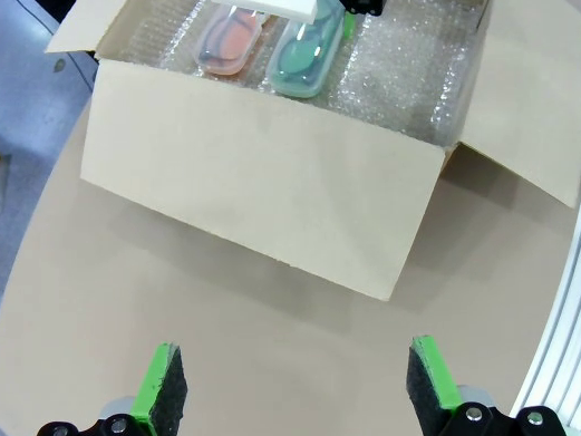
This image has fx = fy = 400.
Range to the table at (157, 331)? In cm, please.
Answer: 39.1
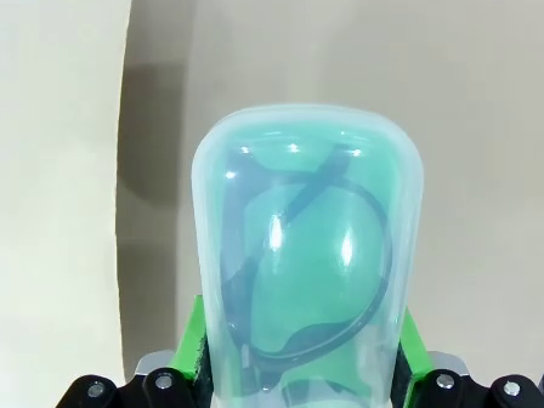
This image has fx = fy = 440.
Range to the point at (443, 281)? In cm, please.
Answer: 30.0
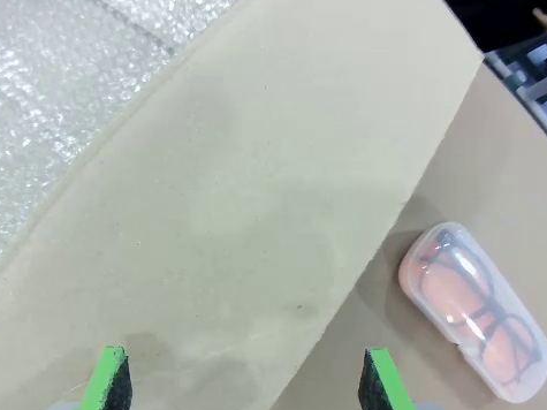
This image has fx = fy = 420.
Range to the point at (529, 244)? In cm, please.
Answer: 30.3
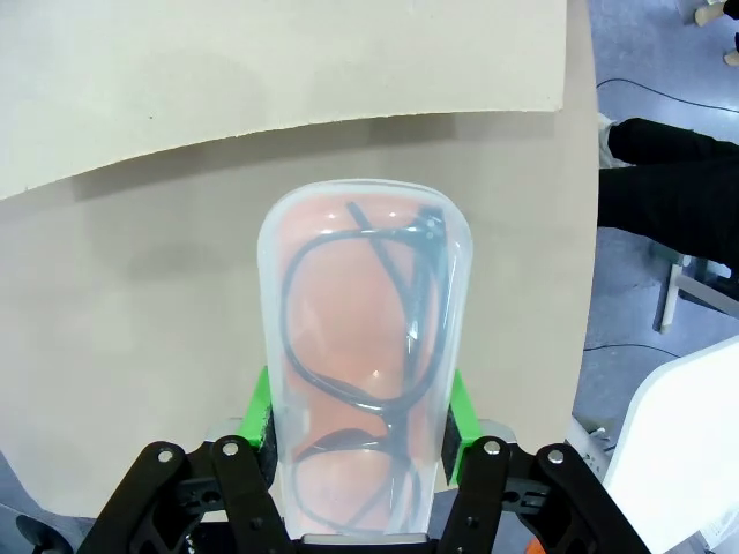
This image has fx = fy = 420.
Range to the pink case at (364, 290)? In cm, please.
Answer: 11.6
